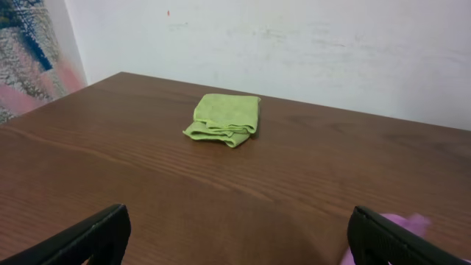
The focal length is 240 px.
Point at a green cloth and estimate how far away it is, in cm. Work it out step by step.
Position in the image: (226, 112)
Edge pixels: (194, 113), (257, 124)
Apparent span = √((257 − 194)² + (124 − 113)²) = 64 px
Physical span ≈ 11.8 cm
Distance = focal length × physical span ÷ apparent span = 240 × 11.8 ÷ 64 = 44.2 cm
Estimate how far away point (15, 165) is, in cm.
35.4
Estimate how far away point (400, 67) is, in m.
0.530
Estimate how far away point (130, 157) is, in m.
0.386
